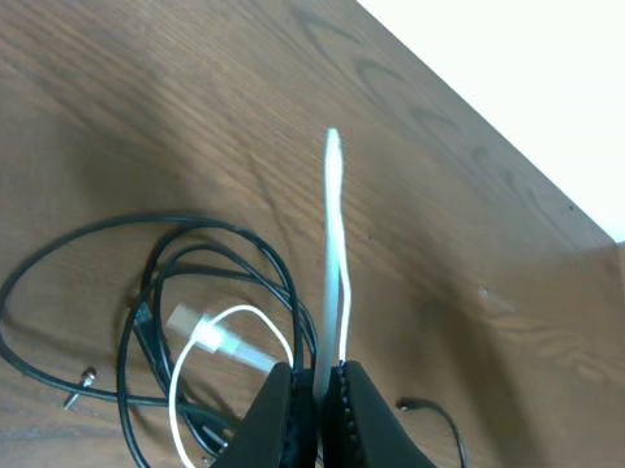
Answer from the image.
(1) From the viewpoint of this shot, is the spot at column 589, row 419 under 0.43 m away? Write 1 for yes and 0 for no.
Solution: 0
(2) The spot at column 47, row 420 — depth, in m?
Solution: 0.237 m
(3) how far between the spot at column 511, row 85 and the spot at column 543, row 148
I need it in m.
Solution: 0.168 m
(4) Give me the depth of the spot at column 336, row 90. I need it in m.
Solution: 0.468 m
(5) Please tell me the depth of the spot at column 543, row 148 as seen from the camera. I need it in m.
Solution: 0.726 m
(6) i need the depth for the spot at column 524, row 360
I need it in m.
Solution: 0.570 m
